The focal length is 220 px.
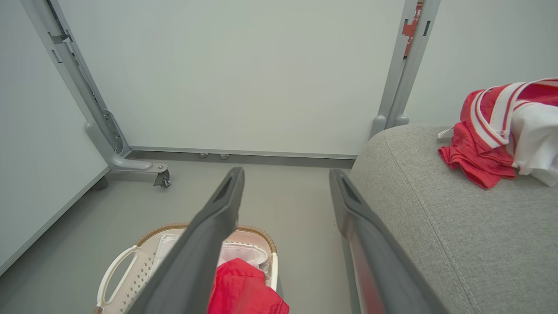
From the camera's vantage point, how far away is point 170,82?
691mm

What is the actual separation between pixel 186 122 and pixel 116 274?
0.496 metres

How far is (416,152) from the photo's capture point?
0.343m

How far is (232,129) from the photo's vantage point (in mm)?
769

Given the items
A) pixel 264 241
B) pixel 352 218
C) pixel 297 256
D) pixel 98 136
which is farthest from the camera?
pixel 98 136

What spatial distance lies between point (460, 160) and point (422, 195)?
0.068m

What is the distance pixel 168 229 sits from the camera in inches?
18.50

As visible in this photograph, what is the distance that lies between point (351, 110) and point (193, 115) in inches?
21.06

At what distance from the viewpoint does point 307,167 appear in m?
0.846

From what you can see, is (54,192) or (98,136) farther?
(98,136)

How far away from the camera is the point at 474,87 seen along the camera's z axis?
23.43 inches

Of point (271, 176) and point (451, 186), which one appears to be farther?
point (271, 176)

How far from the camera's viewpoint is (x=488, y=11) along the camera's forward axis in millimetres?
489

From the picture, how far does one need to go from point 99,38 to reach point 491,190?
0.979 m

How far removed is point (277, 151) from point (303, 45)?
14.41 inches

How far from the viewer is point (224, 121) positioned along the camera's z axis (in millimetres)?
755

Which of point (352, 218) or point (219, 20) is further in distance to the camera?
point (219, 20)

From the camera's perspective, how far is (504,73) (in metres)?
0.562

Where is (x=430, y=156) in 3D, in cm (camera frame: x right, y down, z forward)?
(23.5, -0.1, 32.4)

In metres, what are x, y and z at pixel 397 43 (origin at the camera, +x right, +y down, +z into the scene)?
(0.321, -0.303, 0.562)

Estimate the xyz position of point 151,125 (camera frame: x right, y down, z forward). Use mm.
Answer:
(-472, -119, 796)

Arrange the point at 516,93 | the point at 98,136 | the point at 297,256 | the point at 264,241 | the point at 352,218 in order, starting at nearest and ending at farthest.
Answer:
the point at 352,218 → the point at 516,93 → the point at 264,241 → the point at 297,256 → the point at 98,136
